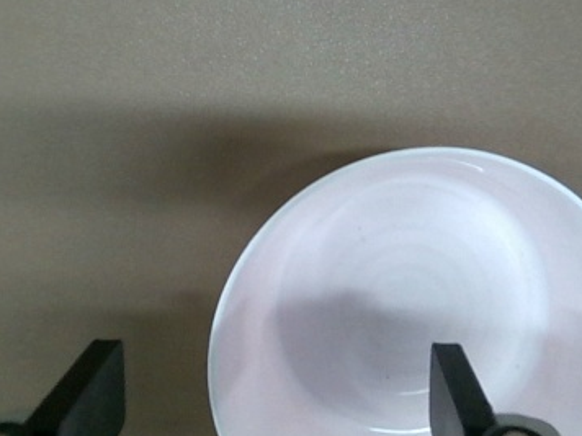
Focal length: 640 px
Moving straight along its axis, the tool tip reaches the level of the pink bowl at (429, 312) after 5 cm.
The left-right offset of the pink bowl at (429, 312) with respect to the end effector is 5 cm right.
